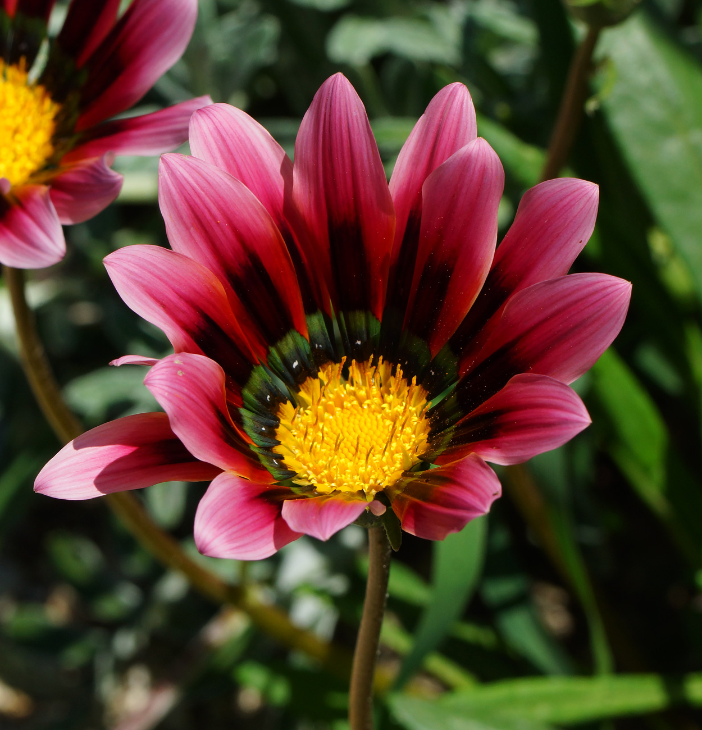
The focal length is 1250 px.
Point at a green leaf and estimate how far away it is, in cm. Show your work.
Location: (448, 590)
Edge pixels: (400, 686), (482, 517)
Apparent size = sqrt((482 - 400)^2 + (686 - 517)^2) = 188 px
True size: about 2.8 cm
Depth = focal length * true size / apparent size = 1250 * 2.8 / 188 = 18.6 cm
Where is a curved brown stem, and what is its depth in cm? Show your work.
Location: (571, 106)
Edge pixels: (550, 179), (593, 26)
Apparent size = sqrt((593 - 550)^2 + (179 - 26)^2) = 159 px
True size: about 2.3 cm
Depth = focal length * true size / apparent size = 1250 * 2.3 / 159 = 18.1 cm
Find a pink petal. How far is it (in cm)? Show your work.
Location: (343, 199)
Edge pixels: (328, 80), (360, 308)
Apparent size = sqrt((360 - 328)^2 + (308 - 80)^2) = 230 px
True size: about 2.8 cm
Depth = focal length * true size / apparent size = 1250 * 2.8 / 230 = 15.2 cm
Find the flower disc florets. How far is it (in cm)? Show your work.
Location: (353, 428)
Edge pixels: (274, 452), (426, 402)
Apparent size = sqrt((426 - 274)^2 + (452 - 402)^2) = 160 px
True size: about 2.1 cm
Depth = focal length * true size / apparent size = 1250 * 2.1 / 160 = 16.4 cm
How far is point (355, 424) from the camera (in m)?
0.167
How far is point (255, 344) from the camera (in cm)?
16.2
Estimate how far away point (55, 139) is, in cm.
18.0
